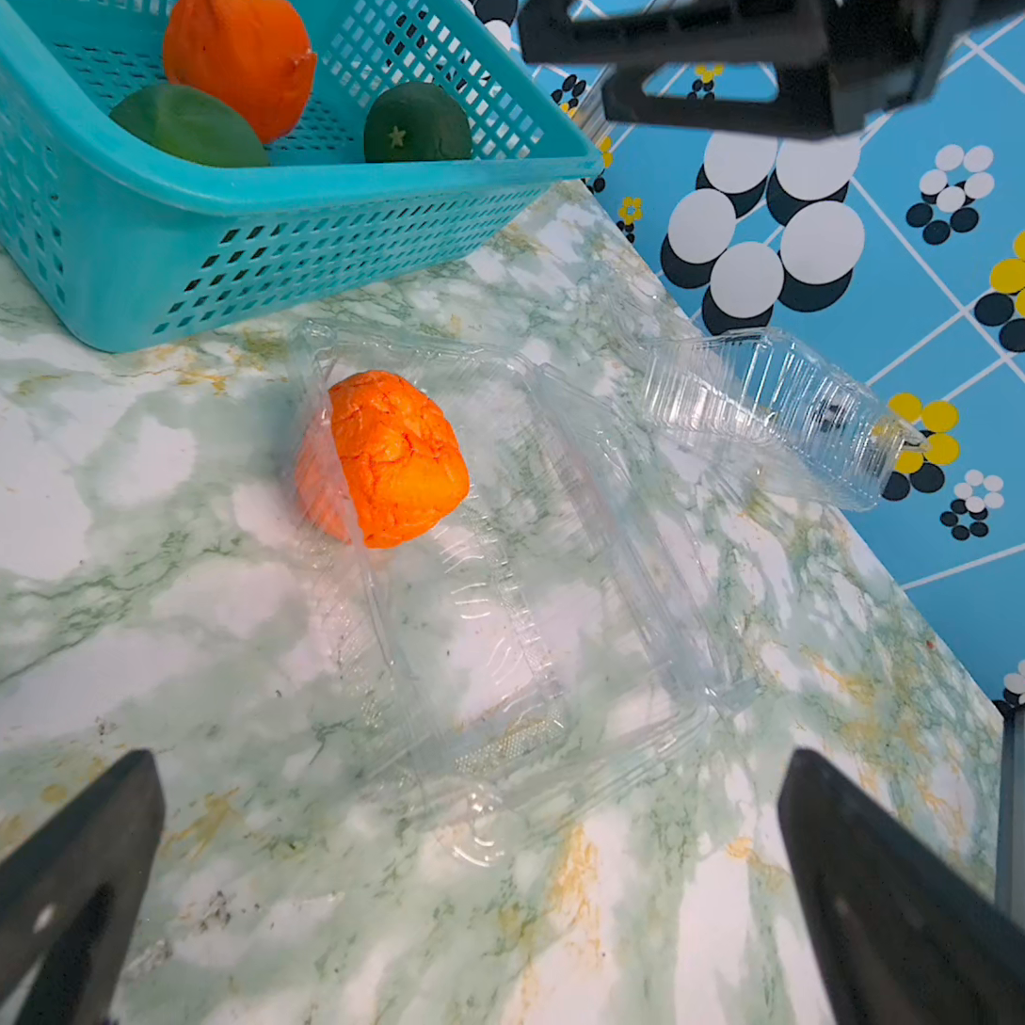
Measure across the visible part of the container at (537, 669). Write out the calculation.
True size ≈ 23.5 cm
Edge pixels: (392, 332), (591, 802)
Apparent size = √((591 − 392)² + (802 − 332)²) = 510 px
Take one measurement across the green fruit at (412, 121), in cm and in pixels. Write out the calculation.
True size ≈ 6.6 cm
Edge pixels: (366, 123), (467, 120)
Apparent size = √((467 − 366)² + (123 − 120)²) = 101 px
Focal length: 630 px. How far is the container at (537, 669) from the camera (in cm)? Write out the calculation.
Distance from the camera = focal length × true size / apparent size = 630 × 23.5 / 510 = 29.0 cm
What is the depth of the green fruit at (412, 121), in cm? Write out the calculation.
Distance from the camera = focal length × true size / apparent size = 630 × 6.6 / 101 = 41.2 cm
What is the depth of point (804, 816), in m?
0.09
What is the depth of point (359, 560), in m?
0.24
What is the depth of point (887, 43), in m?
0.16
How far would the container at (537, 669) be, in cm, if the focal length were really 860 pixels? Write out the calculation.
Distance from the camera = focal length × true size / apparent size = 860 × 23.5 / 510 = 39.6 cm
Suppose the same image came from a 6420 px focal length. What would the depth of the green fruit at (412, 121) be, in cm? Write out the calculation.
Distance from the camera = focal length × true size / apparent size = 6420 × 6.6 / 101 = 419.5 cm
